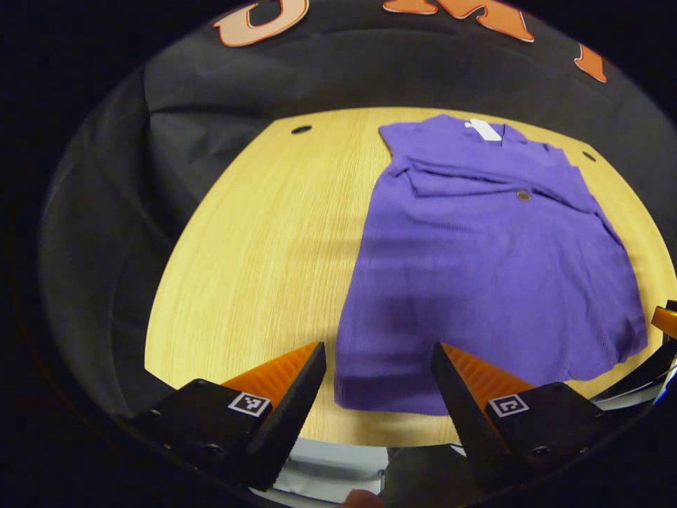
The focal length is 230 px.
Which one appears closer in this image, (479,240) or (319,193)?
(479,240)

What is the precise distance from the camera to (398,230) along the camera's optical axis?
0.795 feet

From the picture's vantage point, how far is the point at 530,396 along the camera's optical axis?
0.05 m

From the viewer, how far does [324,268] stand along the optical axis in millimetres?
240

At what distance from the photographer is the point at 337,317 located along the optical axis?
0.675 feet

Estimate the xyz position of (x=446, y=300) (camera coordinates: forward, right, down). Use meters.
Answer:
(0.186, 0.097, 0.049)

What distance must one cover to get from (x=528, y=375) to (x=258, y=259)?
12.80 inches

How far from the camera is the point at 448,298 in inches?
7.33

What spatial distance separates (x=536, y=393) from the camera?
47 millimetres

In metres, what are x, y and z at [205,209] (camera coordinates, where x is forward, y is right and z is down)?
(0.380, -0.264, -0.098)

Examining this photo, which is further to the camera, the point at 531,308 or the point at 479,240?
the point at 479,240

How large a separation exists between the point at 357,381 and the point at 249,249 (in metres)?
0.22

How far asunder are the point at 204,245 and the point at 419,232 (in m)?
0.31

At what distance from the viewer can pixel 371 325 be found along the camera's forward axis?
0.19 m

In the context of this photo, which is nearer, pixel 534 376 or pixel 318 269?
pixel 534 376

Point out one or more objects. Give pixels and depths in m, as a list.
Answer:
- purple garment (489, 260): 0.197 m
- table (243, 233): 0.310 m

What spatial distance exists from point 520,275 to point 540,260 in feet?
0.14

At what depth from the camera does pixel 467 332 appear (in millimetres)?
162
